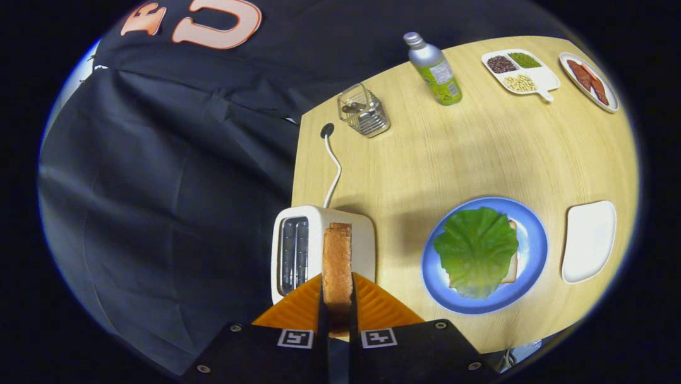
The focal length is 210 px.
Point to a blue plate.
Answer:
(535, 252)

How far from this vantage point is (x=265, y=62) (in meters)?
0.570

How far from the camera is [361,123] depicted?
0.420 metres

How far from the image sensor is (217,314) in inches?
21.63

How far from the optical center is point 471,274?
0.785 ft

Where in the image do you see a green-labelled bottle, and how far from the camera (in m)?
(434,71), 0.259 m

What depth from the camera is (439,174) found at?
35.1 centimetres

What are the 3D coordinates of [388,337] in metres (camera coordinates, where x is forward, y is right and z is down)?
(0.060, 0.019, 0.065)

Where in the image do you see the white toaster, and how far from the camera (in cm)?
(307, 252), 27.7 cm

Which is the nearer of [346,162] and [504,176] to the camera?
[504,176]

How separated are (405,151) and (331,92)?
1.879ft

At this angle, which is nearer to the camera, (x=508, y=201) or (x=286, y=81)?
(x=508, y=201)

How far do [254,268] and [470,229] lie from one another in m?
0.779

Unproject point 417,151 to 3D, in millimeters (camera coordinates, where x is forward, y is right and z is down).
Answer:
(393, 155, -94)

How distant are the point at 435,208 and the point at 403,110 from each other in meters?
0.268

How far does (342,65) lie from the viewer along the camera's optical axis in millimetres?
597

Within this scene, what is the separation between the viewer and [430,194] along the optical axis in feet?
1.168

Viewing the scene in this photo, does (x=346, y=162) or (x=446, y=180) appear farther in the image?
(x=346, y=162)

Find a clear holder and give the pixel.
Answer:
(363, 110)

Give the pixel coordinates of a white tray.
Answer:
(589, 241)

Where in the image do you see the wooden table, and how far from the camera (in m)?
(434, 151), 0.366 m

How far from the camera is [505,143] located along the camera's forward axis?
0.267 metres

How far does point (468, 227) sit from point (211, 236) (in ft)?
2.615
